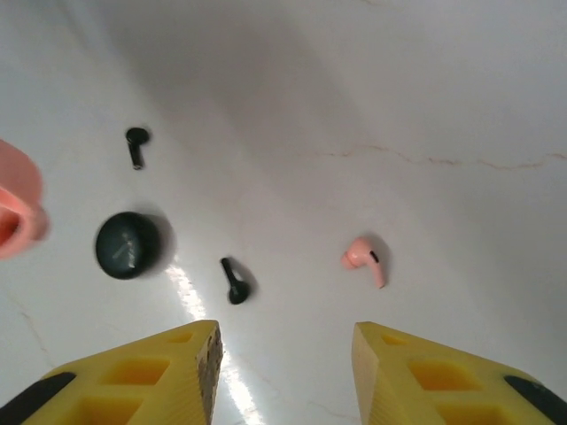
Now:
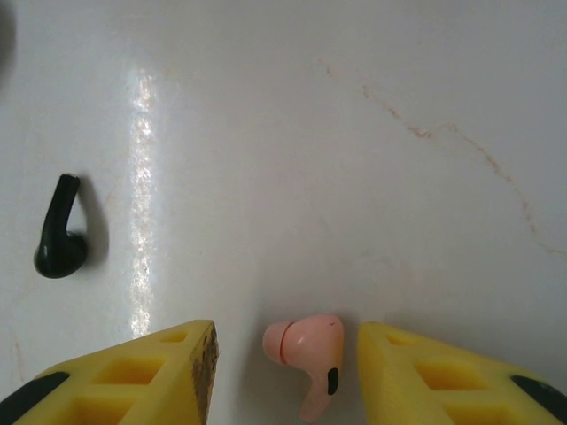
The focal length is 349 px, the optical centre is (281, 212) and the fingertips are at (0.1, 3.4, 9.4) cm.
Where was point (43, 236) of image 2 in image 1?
[230, 284]
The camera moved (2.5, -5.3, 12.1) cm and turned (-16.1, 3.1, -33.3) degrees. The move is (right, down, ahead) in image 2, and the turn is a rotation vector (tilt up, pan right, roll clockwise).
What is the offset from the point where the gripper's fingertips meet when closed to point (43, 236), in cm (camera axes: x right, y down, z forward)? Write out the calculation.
Same point in image 1: (230, 284)
Lens distortion: small
Corrected for the turn = (230, 284) rotated by (16.1, -3.1, 33.3) degrees = (208, 145)
Shift in x = 208 - 43 = 165 px
Pixels from centre = 208 - 281 = -73 px
Depth = (focal length × move right - pixels from centre × move ahead) / shift = (349 × 2.5 - (-73) × 12.1) / 165 = (872.5 - (-883.3)) / 165 = 1755.8 / 165 = 10.6 cm
Right of the camera = (x - centre x) × depth / focal length = (43 - 281) × 10.6 / 349 = -7.2 cm
Down from the camera = (y - centre y) × depth / focal length = (236 - 212) × 10.6 / 349 = 0.7 cm
From the fingertips = (right, down, depth) - fingertips = (-7.2, 0.7, 10.6) - (0.1, 3.4, 9.4) = (-7.3, -2.7, 1.2) cm
If I closed now, would that point be between the fingertips? no
